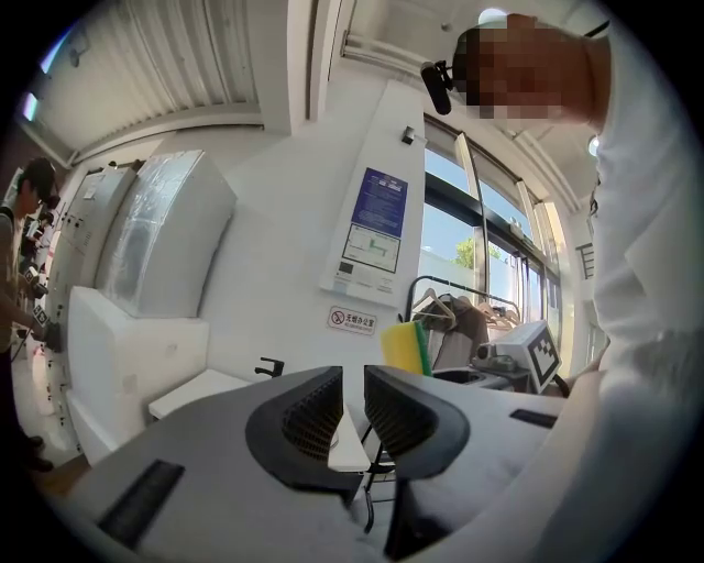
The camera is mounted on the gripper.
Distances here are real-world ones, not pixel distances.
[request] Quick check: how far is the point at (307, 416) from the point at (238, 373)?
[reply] about 35.6 in
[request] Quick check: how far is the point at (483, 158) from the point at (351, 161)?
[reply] about 122.8 in
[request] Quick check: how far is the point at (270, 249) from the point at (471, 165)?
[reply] about 106.6 in
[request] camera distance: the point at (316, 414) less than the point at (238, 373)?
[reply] yes
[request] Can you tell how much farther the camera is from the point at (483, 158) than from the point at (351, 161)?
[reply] about 46.3 in
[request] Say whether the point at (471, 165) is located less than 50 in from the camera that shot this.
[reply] no
